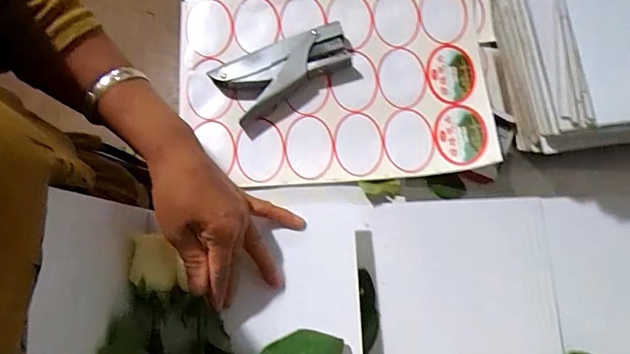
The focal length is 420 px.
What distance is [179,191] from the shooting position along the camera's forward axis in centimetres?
33.2

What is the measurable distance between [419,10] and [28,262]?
441 mm

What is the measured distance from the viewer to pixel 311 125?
46.7 centimetres

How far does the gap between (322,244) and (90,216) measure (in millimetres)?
210

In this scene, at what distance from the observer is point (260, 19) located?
0.494 meters

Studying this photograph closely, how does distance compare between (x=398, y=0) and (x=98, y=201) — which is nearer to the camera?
(x=98, y=201)

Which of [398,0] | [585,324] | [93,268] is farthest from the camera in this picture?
[398,0]

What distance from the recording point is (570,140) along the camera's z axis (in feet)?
1.324

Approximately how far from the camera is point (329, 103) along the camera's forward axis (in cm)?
47.4

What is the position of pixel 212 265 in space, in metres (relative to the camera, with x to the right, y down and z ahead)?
(-0.083, 0.072, 0.345)

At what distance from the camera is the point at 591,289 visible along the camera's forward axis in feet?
1.412

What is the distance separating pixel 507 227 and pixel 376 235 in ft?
0.433

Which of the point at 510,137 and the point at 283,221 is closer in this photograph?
the point at 283,221

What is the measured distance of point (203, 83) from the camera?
0.473 m

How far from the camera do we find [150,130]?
12.70 inches

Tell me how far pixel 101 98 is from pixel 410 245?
1.029 ft

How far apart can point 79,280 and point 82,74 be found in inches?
6.77

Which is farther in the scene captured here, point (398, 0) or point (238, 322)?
point (398, 0)

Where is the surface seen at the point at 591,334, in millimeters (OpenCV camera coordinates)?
(272, 156, 417)

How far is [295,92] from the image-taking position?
464mm

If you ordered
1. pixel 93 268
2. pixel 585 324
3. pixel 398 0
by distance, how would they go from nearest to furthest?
pixel 93 268 < pixel 585 324 < pixel 398 0

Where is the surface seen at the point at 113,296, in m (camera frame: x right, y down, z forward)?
(-0.174, 0.104, 0.367)

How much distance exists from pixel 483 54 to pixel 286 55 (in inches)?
8.91
